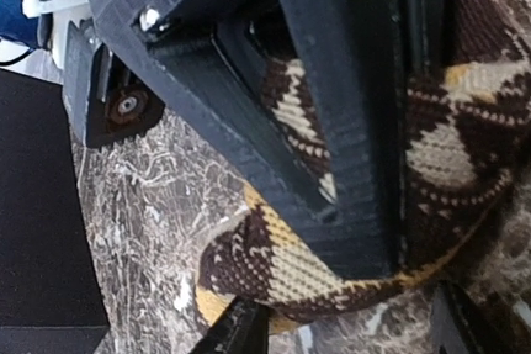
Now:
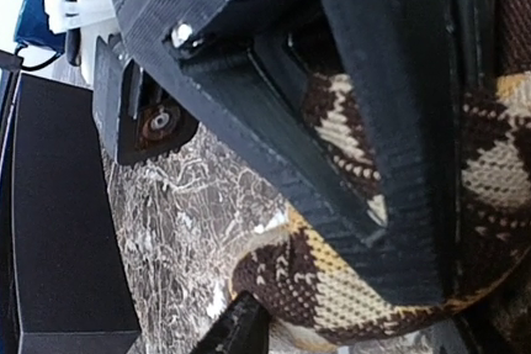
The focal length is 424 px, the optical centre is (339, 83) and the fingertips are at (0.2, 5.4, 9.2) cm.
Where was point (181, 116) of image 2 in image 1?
[148, 100]
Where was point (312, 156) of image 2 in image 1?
[268, 135]
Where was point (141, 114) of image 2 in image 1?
[109, 97]
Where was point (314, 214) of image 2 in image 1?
[269, 190]
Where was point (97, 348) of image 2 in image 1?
[67, 343]
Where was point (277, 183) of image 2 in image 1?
[236, 162]
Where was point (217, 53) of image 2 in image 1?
[182, 38]
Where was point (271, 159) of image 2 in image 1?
[230, 138]
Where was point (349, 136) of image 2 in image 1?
[302, 117]
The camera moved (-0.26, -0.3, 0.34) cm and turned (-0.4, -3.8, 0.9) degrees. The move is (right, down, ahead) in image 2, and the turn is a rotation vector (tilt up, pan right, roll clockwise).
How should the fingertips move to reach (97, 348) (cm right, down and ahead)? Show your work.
In image 1: (67, 343)
Lens distortion: too large to triangulate
Estimated depth ~ 20.0 cm
Right of the camera ~ -15.2 cm
Down from the camera ~ 16.7 cm
Offset = (right, down, depth) - fingertips = (-15.2, 16.7, 20.0) - (0.2, 5.4, 9.2) = (-15.4, 11.3, 10.8) cm
Is that point where the fingertips would close? no
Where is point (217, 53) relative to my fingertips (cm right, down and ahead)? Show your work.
In image 1: (182, 38)
Lens distortion: too large to triangulate
Estimated depth ~ 7.8 cm
Right of the camera = (x - centre x) * depth / focal length = (217 - 339) * 7.8 / 424 = -2.2 cm
Down from the camera = (y - centre y) * depth / focal length = (53 - 83) * 7.8 / 424 = -0.6 cm
Offset = (right, down, depth) - fingertips = (-2.2, -0.6, 7.8) - (0.2, 5.4, 9.2) = (-2.4, -6.0, -1.4) cm
Is that point where the fingertips would close? no
